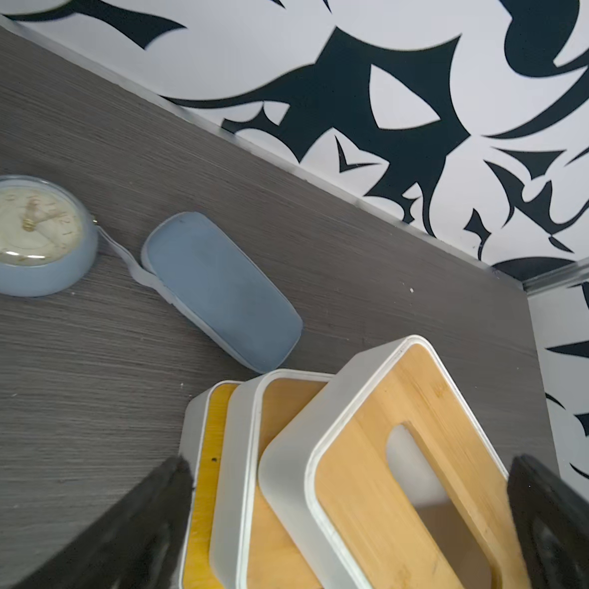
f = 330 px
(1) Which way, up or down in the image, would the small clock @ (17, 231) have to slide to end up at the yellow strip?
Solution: down
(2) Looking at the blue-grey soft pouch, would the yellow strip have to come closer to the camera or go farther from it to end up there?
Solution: farther
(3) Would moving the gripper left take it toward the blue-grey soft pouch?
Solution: yep
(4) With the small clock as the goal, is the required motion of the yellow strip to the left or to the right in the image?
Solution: left
